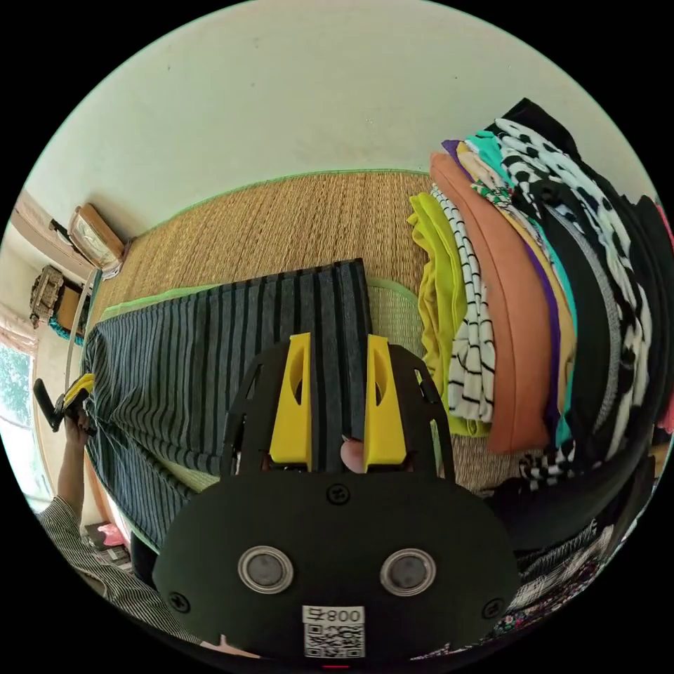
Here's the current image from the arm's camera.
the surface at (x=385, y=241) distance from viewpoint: 0.225 m.
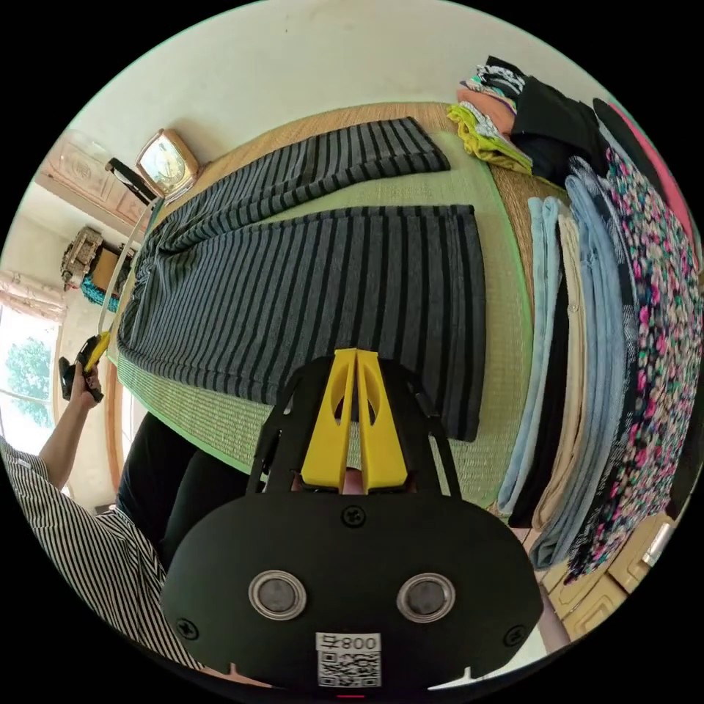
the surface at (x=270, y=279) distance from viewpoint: 0.245 m.
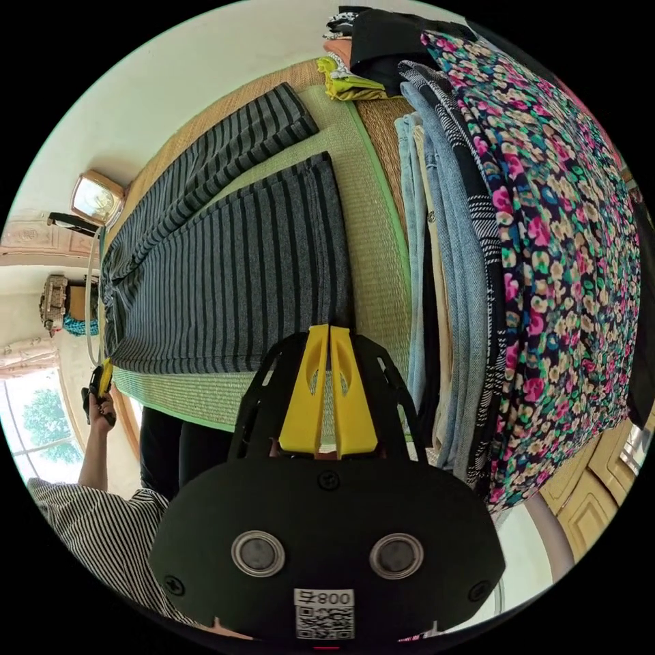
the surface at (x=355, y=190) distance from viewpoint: 0.157 m.
